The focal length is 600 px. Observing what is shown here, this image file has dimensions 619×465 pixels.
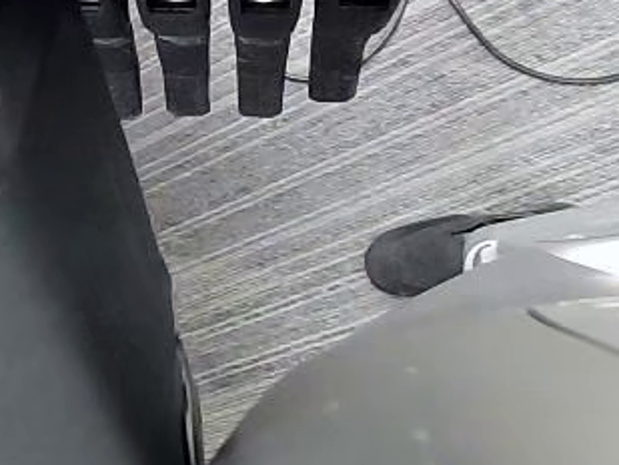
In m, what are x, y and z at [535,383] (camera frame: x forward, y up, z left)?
(0.087, -0.019, -0.029)

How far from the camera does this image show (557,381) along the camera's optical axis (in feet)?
0.288

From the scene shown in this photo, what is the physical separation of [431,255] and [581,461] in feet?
1.599

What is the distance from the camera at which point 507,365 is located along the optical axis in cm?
9.3

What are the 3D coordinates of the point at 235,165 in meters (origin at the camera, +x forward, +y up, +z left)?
(0.644, 0.071, 0.081)

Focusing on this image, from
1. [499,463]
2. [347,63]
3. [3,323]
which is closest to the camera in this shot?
[3,323]

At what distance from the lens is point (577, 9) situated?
563mm

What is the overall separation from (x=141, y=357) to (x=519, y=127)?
56.1 cm

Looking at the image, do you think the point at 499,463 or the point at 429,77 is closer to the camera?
the point at 499,463

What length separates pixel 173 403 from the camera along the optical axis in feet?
0.259

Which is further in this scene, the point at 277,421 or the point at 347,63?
the point at 347,63

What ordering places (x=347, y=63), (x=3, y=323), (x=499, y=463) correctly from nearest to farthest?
(x=3, y=323) < (x=499, y=463) < (x=347, y=63)

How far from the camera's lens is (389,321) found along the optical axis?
12.7 cm

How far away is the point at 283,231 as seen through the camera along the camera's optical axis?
0.636 m

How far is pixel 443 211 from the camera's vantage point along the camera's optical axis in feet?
1.964

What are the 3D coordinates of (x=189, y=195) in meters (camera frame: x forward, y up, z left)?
(0.658, 0.039, 0.134)

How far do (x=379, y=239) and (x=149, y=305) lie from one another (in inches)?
21.34

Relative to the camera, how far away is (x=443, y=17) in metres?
0.588

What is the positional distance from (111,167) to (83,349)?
0.061ft

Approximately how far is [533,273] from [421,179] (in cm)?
36.1

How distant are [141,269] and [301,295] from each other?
22.38 inches

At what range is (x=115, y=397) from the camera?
0.065 m

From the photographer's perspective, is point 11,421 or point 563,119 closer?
point 11,421
